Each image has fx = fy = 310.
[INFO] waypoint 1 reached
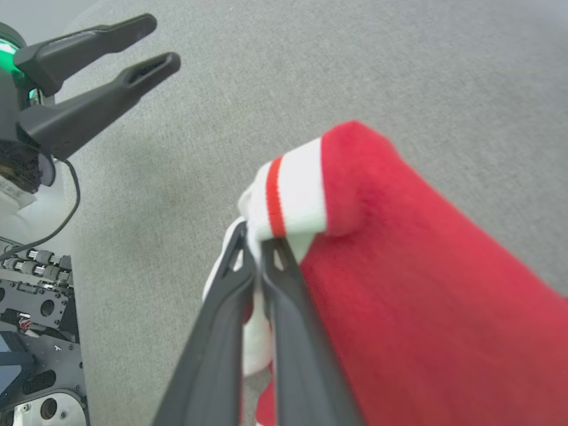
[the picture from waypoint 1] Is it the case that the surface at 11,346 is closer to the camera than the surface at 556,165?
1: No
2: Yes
1: No
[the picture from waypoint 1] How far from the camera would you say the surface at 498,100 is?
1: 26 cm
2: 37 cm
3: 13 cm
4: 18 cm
1: 26 cm
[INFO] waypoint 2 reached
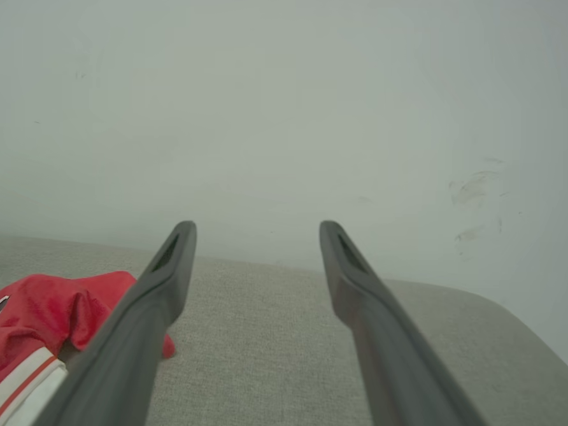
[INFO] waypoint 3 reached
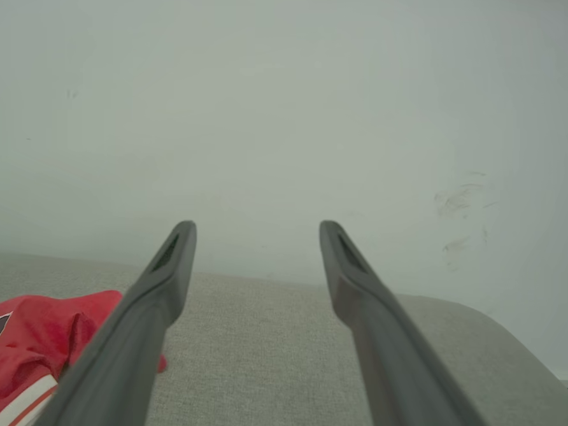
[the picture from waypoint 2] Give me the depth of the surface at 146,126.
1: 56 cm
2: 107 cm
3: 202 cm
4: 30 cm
1: 56 cm
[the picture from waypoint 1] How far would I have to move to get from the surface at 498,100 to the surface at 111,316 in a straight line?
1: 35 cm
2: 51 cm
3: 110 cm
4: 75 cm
1: 35 cm
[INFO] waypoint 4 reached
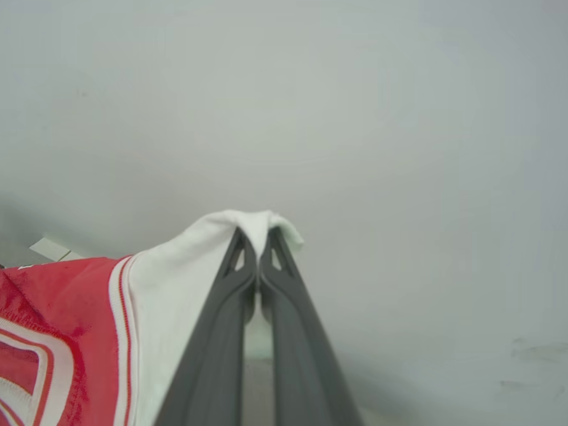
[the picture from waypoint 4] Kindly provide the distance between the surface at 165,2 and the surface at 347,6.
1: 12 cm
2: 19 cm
2: 19 cm
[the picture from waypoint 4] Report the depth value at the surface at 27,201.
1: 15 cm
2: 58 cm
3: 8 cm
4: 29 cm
2: 58 cm
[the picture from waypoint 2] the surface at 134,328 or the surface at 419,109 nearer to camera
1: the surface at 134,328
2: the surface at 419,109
1: the surface at 134,328
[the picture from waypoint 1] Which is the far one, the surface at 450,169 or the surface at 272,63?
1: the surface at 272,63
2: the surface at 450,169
1: the surface at 272,63
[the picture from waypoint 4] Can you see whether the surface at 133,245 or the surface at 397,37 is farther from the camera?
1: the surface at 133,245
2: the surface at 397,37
1: the surface at 133,245
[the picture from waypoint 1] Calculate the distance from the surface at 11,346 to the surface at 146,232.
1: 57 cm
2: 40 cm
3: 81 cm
2: 40 cm
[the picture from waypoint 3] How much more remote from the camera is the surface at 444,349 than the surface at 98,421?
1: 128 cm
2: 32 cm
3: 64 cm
2: 32 cm
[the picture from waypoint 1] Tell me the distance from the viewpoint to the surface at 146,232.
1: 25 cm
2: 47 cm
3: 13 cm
1: 25 cm
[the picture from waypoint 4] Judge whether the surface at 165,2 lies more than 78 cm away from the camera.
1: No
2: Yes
1: No
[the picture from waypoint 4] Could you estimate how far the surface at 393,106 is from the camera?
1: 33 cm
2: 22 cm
1: 33 cm
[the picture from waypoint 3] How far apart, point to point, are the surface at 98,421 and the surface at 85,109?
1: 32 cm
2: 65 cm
2: 65 cm
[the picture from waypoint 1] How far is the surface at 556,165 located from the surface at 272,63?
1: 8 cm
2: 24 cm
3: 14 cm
2: 24 cm
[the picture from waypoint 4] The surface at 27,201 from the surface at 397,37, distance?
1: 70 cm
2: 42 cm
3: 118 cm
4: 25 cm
1: 70 cm
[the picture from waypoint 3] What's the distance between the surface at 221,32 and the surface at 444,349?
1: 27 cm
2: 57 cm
2: 57 cm
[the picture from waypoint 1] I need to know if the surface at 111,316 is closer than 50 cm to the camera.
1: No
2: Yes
2: Yes
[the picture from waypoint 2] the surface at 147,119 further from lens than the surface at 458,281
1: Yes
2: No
2: No
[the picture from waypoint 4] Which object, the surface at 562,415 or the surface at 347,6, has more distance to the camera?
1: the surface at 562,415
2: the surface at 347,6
1: the surface at 562,415
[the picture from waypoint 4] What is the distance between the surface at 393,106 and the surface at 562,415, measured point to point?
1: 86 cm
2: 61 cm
2: 61 cm
